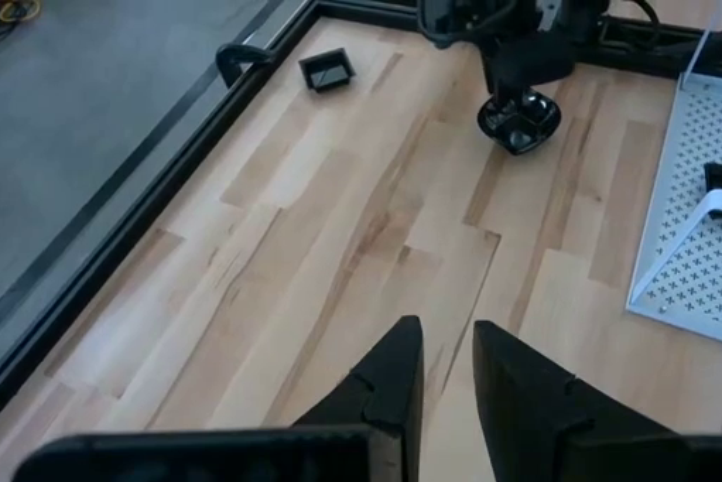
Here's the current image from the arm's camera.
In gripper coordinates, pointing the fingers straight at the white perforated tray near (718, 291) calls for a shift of 263 millimeters right and 110 millimeters down.
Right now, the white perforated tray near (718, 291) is 394 millimeters from the gripper tips.
